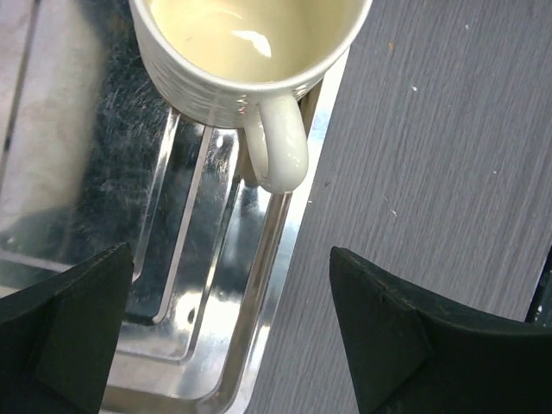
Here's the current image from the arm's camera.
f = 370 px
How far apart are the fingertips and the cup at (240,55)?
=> Looks like 4.9 in.
